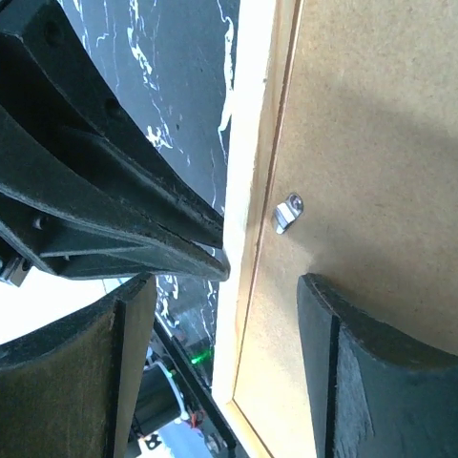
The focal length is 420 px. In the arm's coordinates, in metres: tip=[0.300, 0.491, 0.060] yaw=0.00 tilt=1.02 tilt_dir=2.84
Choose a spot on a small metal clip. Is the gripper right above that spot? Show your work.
Small metal clip: pixel (286, 212)
Where the gripper would land: (282, 257)
Offset right in the picture ~ 0.002 m
Offset up in the picture ~ 0.022 m
Picture right, in the arm's axes = (cos(yaw), sin(yaw)) = (cos(0.00), sin(0.00)) = (1.000, 0.000)
Picture up, in the arm's axes = (-sin(yaw), cos(yaw)) = (0.000, 1.000)
Move = offset right * picture right + offset up * picture up = 0.002 * (1.000, 0.000) + 0.022 * (0.000, 1.000) = (0.002, 0.022) m
Target = tip + move = (0.300, 0.491) + (0.002, 0.022) = (0.302, 0.513) m
Length of the move = sqrt(0.002**2 + 0.022**2) = 0.022 m
Lined up (within 0.02 m)? 0.022 >= 0.02, so no
